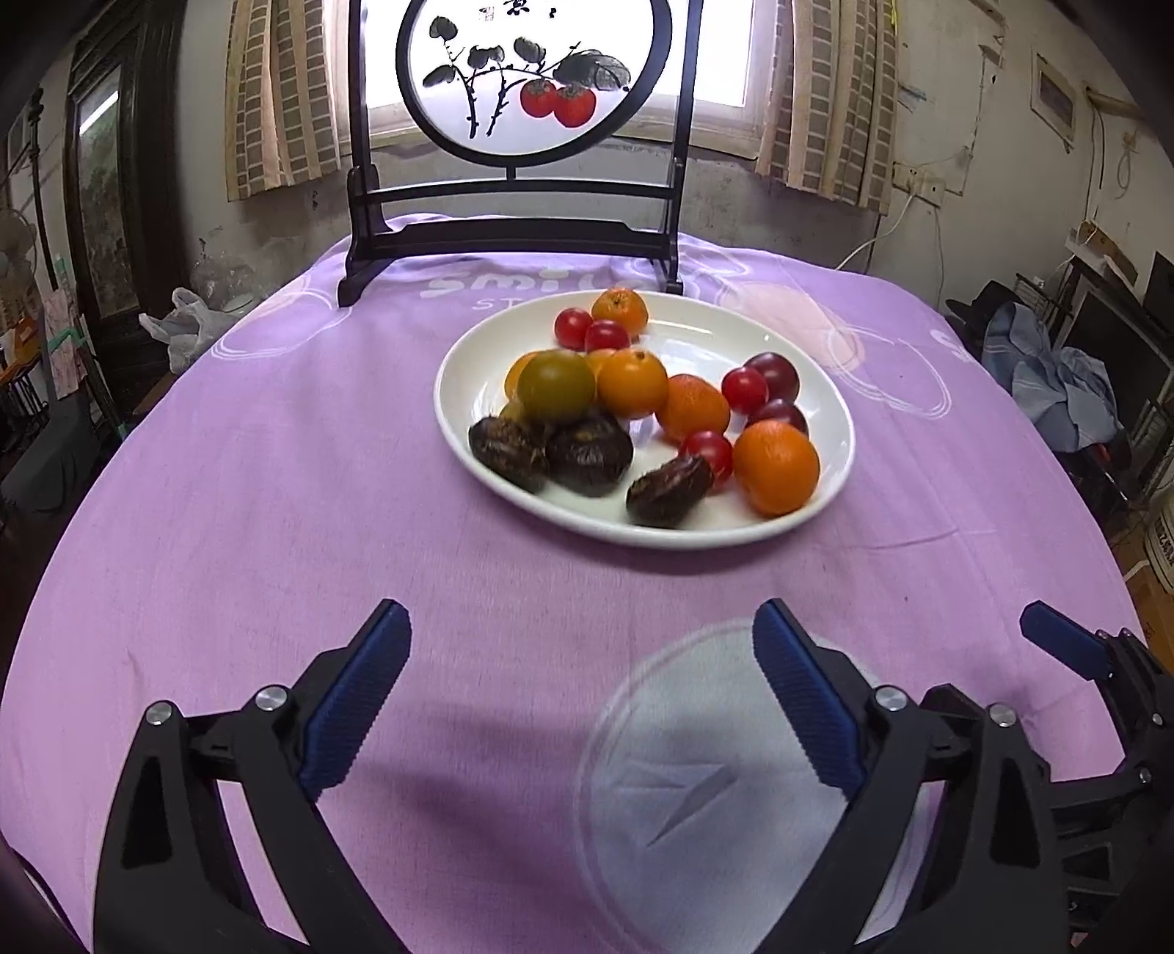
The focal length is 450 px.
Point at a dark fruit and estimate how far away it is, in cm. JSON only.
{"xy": [674, 488], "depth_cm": 18.5}
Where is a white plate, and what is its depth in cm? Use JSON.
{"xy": [698, 339], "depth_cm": 33.8}
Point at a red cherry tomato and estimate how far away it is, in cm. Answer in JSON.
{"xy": [572, 323], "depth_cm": 31.3}
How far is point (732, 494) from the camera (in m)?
0.231
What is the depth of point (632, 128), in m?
0.789
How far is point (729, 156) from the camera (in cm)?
80.7
